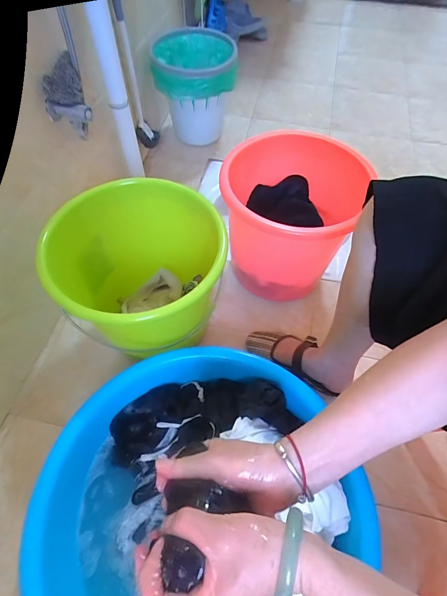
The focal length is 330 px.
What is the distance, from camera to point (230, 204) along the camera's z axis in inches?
24.61

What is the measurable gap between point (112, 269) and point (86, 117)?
311 millimetres

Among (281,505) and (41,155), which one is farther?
(41,155)

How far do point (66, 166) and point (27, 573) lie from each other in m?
0.69

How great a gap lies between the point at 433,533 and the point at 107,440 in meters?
0.62

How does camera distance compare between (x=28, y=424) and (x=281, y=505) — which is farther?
(x=28, y=424)

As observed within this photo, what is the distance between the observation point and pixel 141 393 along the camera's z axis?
611mm

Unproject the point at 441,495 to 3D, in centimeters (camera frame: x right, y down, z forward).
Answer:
(41.3, 37.4, 62.8)

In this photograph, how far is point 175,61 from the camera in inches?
40.10

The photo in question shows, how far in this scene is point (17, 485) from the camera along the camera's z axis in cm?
64.2

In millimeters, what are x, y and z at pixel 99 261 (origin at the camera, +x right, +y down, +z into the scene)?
(-277, -82, 745)

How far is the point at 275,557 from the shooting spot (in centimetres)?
24.7

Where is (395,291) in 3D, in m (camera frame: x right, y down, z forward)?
(0.220, -0.008, 0.426)

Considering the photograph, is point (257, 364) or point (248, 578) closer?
point (248, 578)

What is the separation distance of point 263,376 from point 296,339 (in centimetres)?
19.6

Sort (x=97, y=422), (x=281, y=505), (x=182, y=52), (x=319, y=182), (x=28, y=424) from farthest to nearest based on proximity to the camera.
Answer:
(x=182, y=52) → (x=319, y=182) → (x=28, y=424) → (x=97, y=422) → (x=281, y=505)

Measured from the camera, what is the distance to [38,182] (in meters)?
0.63

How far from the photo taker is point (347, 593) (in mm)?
235

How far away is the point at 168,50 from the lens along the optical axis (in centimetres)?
98.1

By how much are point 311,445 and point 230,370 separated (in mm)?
318

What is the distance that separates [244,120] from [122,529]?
1.27 meters

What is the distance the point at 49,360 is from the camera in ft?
2.44

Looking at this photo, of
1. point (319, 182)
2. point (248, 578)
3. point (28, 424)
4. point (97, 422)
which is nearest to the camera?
point (248, 578)
